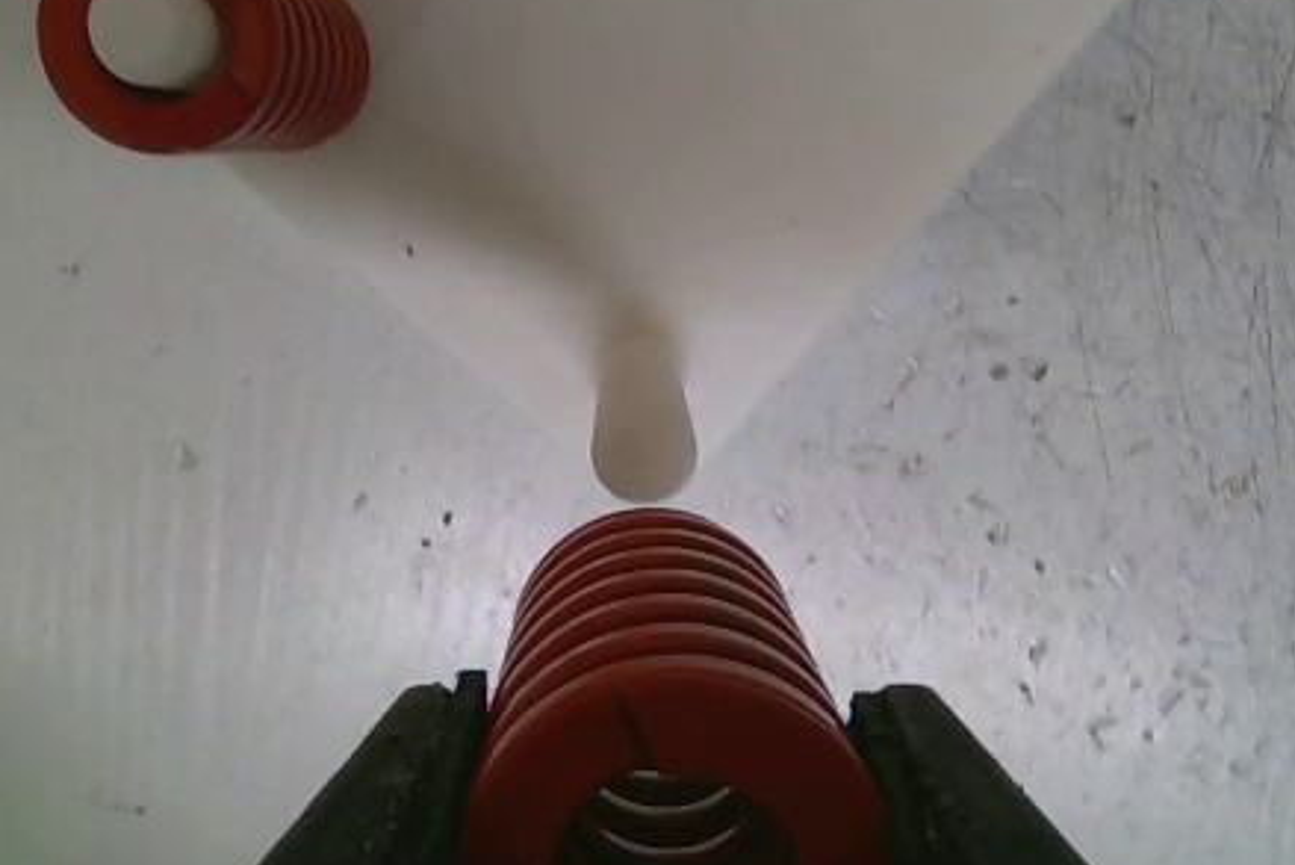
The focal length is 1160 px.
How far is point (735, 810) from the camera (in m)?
0.097
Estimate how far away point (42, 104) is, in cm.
20.5
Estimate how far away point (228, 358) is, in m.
0.214
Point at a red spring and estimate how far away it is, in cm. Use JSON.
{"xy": [674, 836], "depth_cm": 9.8}
